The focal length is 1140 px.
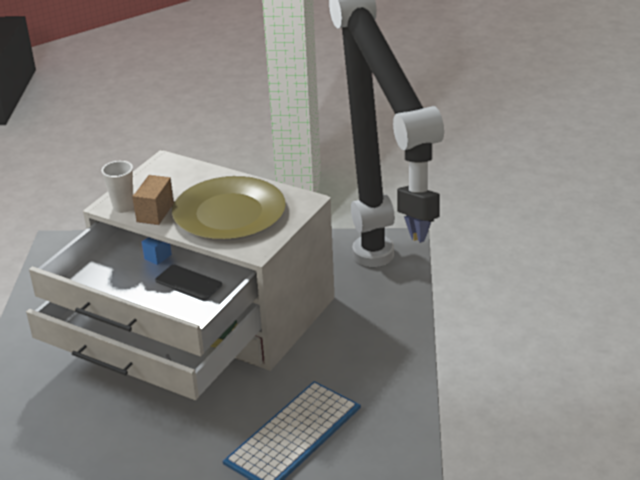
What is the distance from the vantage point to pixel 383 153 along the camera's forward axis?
4.950 meters

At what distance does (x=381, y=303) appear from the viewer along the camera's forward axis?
277.1cm

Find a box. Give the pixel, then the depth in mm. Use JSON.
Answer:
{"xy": [153, 199], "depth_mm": 2523}

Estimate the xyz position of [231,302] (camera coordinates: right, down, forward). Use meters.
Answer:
(-0.185, 0.131, 2.389)

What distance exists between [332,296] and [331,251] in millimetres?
133

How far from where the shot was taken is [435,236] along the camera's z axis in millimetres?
4426

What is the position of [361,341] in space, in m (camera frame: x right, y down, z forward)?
(0.097, 0.236, 2.658)

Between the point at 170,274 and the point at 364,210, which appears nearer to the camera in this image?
the point at 170,274

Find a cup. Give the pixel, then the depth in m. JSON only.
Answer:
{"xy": [119, 185], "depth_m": 2.559}

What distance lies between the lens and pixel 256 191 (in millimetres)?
2645

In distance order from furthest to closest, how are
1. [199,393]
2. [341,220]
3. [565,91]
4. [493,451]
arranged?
[565,91], [341,220], [493,451], [199,393]

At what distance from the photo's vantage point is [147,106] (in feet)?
17.673

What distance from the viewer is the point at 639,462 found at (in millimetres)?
3426

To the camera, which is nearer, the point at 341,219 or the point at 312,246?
the point at 312,246

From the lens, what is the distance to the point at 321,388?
8.228 feet

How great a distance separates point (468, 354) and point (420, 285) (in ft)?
3.600

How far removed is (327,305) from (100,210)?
58.9 centimetres

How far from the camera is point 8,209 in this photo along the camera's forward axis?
4.704 m

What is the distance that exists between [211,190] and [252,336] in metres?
0.372
